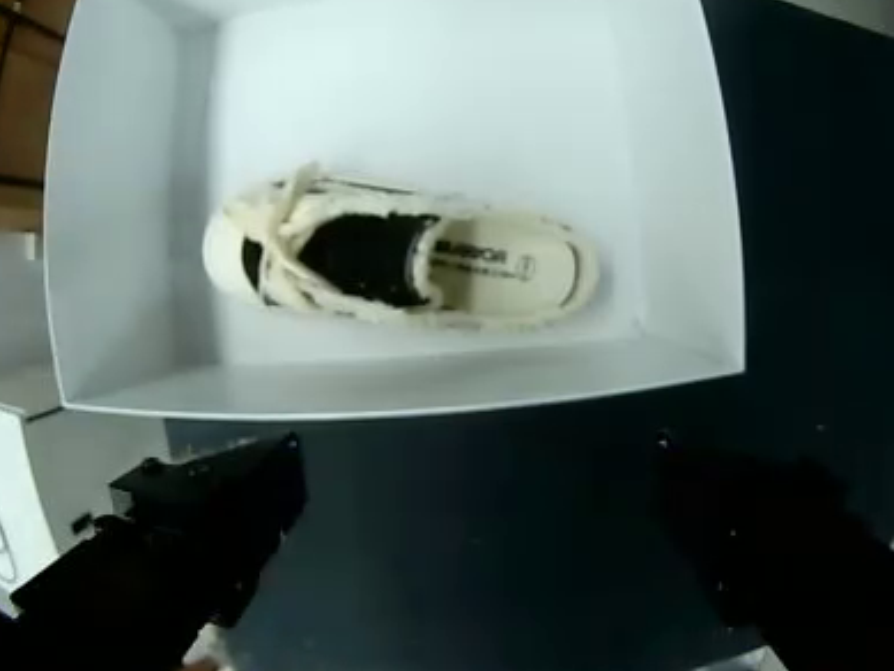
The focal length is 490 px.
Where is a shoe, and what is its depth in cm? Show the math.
Location: (311, 242)
Edges: (389, 323), (412, 192)
Size in pixels = sqrt((412 - 389)^2 + (323 - 192)^2) = 133 px
True size ≈ 7.2 cm
Depth = focal length * true size / size in pixels = 490 * 7.2 / 133 = 26.5 cm
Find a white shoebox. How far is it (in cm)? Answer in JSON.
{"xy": [479, 28], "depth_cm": 34.0}
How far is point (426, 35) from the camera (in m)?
0.339
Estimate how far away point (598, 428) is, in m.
0.345
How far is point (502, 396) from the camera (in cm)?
21.9
